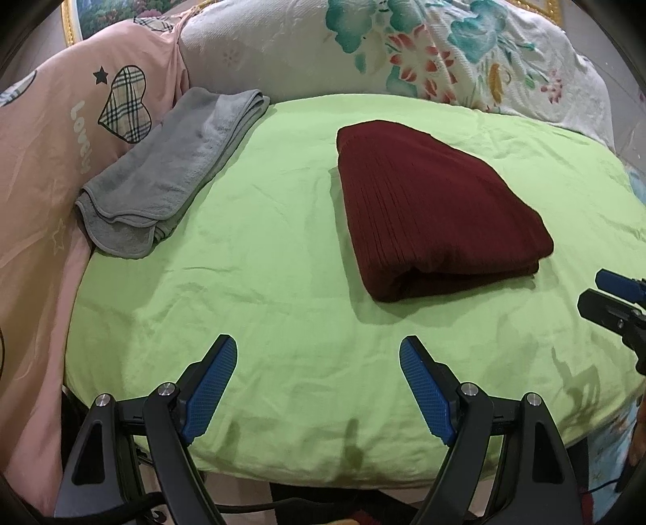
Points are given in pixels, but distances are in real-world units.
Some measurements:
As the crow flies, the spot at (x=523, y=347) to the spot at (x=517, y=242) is 4.4 in.
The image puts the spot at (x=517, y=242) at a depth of 8.1 in.
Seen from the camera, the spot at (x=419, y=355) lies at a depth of 3.7 in.
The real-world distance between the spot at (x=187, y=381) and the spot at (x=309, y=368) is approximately 6.2 in.
